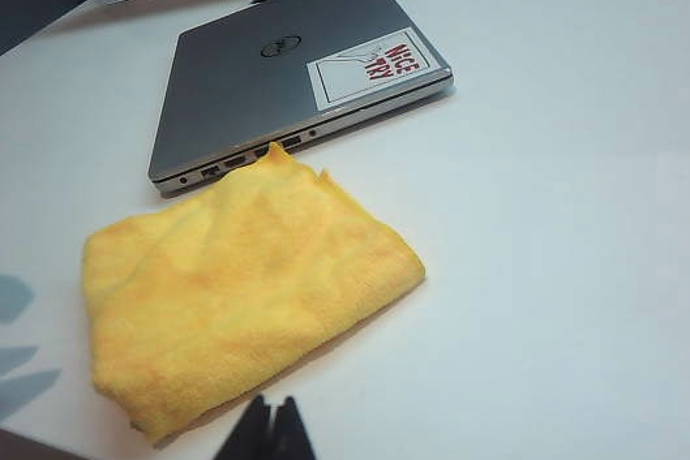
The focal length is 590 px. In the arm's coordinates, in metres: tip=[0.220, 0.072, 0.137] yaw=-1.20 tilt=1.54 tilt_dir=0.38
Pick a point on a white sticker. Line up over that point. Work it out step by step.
White sticker: pixel (378, 65)
Going straight down, the gripper lands: below the image
Error right in the image ≈ 0.010 m
Error up in the image ≈ 0.372 m
Image right, in the arm's axes = (cos(yaw), sin(yaw)) = (cos(-1.20), sin(-1.20)) = (0.362, -0.932)
Image up, in the arm's axes = (-sin(yaw), cos(yaw)) = (0.932, 0.362)
Move = error right × image right + error up × image up = 0.010 × (0.362, -0.932) + 0.372 × (0.932, 0.362) = (0.350, 0.125) m
Goal = tip + move = (0.220, 0.072) + (0.350, 0.125) = (0.570, 0.197) m
Length of the move = √(0.350² + 0.125²) = 0.372 m
Lined up already (within 0.02 m)? 0.372 ≥ 0.02, so no
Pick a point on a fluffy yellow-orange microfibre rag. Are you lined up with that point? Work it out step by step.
Fluffy yellow-orange microfibre rag: pixel (238, 292)
Going straight down, the gripper lands: below the image
Error right in the image ≈ -0.076 m
Error up in the image ≈ 0.160 m
Image right, in the arm's axes = (cos(yaw), sin(yaw)) = (cos(-1.20), sin(-1.20)) = (0.362, -0.932)
Image up, in the arm's axes = (-sin(yaw), cos(yaw)) = (0.932, 0.362)
Move = error right × image right + error up × image up = -0.076 × (0.362, -0.932) + 0.160 × (0.932, 0.362) = (0.122, 0.129) m
Goal = tip + move = (0.220, 0.072) + (0.122, 0.129) = (0.342, 0.201) m
Length of the move = √(0.122² + 0.129²) = 0.178 m
Lined up (within 0.02 m)? 0.178 ≥ 0.02, so no
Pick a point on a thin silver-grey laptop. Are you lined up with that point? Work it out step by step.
Thin silver-grey laptop: pixel (279, 77)
Going straight down, the gripper lands: below the image
Error right in the image ≈ -0.074 m
Error up in the image ≈ 0.404 m
Image right, in the arm's axes = (cos(yaw), sin(yaw)) = (cos(-1.20), sin(-1.20)) = (0.362, -0.932)
Image up, in the arm's axes = (-sin(yaw), cos(yaw)) = (0.932, 0.362)
Move = error right × image right + error up × image up = -0.074 × (0.362, -0.932) + 0.404 × (0.932, 0.362) = (0.350, 0.215) m
Goal = tip + move = (0.220, 0.072) + (0.350, 0.215) = (0.570, 0.287) m
Length of the move = √(0.350² + 0.215²) = 0.411 m
Lined up (within 0.02 m)? 0.411 ≥ 0.02, so no
